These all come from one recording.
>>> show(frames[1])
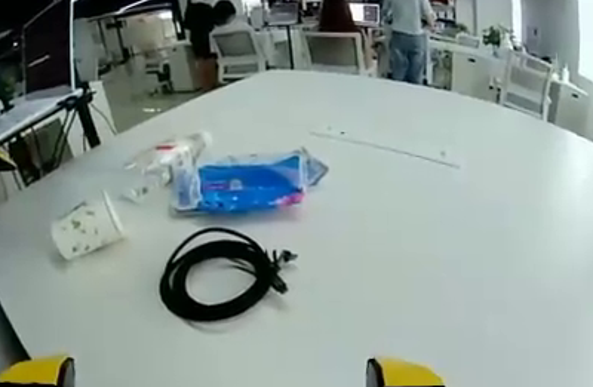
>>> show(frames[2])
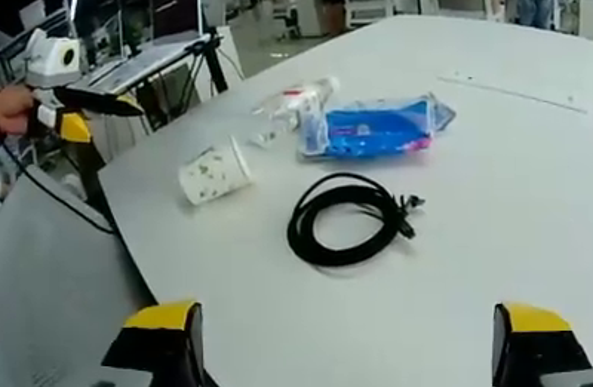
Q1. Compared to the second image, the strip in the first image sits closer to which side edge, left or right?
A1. Left

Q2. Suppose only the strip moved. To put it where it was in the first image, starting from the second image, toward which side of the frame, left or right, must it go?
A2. Left

